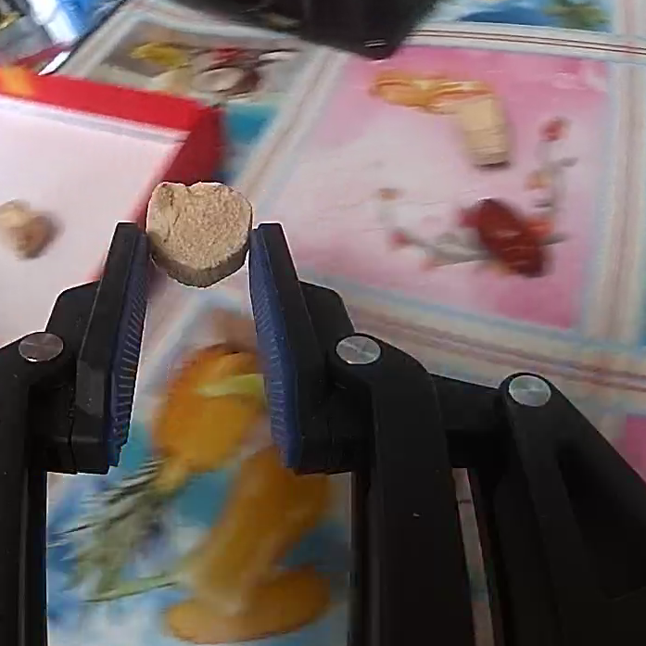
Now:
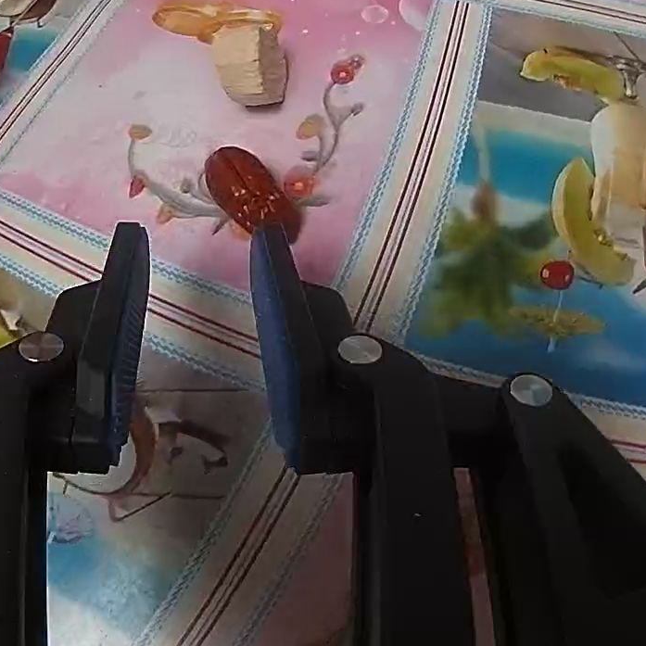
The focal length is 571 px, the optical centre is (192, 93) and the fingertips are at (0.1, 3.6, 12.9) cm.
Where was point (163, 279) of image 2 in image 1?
[441, 316]
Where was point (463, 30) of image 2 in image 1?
[636, 89]
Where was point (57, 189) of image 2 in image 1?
[319, 250]
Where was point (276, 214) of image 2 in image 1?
[529, 253]
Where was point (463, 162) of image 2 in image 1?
out of view
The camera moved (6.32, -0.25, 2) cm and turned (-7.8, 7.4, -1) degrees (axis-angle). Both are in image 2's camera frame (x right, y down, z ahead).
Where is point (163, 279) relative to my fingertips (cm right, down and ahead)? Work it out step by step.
Same point in image 1: (441, 316)
Lens distortion: too large to triangulate
Estimated depth ≈ 15.1 cm
Right of the camera ≈ -0.8 cm
Down from the camera ≈ 5.1 cm
Offset = (right, down, depth) - fingertips = (-0.8, 5.1, 15.1) - (0.1, 3.6, 12.9) = (-0.9, 1.5, 2.2) cm
Between the fingers? no
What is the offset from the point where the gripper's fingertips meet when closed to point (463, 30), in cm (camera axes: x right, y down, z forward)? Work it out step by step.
Same point in image 1: (636, 89)
Lens distortion: too large to triangulate
Estimated depth ≈ 18.2 cm
Right of the camera ≈ 9.5 cm
Down from the camera ≈ -2.2 cm
Offset = (right, down, depth) - fingertips = (9.5, -2.2, 18.2) - (0.1, 3.6, 12.9) = (9.4, -5.8, 5.3) cm
Between the fingers? no
